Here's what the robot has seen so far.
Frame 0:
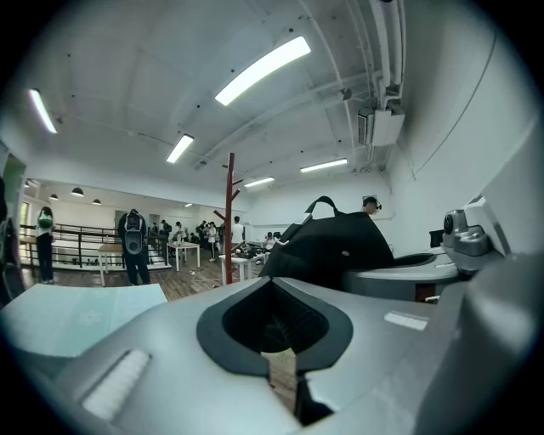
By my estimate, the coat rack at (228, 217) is 0.67 meters from the camera.
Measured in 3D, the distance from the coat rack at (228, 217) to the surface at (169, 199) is 4.12 meters.
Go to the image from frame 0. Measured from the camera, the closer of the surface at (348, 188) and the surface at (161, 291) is the surface at (161, 291).
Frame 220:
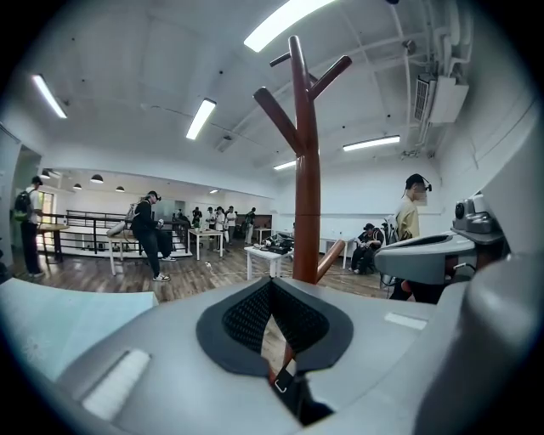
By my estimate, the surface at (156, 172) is 2.65 meters from the camera.
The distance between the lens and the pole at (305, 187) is 0.15 meters.
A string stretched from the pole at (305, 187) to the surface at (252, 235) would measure 5.86 meters.
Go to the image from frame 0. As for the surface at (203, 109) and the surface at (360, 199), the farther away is the surface at (360, 199).
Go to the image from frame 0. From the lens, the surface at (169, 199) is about 3.45 meters away.
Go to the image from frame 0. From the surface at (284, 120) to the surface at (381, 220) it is 3.97 meters.
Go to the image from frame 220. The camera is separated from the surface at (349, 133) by 2.59 meters.
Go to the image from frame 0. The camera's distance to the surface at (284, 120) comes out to 2.26 meters.
